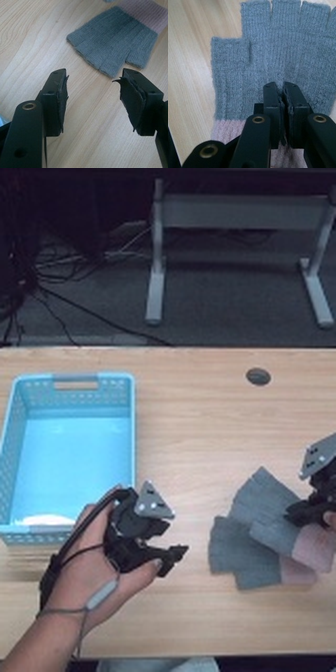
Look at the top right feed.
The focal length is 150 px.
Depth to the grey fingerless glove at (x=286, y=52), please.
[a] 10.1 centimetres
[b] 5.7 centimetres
a
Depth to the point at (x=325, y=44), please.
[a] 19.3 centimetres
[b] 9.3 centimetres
b
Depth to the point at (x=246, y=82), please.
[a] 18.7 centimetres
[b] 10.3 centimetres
b
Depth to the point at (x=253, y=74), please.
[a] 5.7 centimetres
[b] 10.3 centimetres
b
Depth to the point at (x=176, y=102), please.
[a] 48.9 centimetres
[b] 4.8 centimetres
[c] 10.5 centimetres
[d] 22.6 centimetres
d
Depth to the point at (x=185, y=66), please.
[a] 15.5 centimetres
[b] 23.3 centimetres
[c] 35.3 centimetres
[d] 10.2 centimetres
b
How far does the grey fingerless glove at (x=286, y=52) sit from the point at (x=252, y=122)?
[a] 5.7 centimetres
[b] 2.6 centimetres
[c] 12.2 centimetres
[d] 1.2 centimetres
a
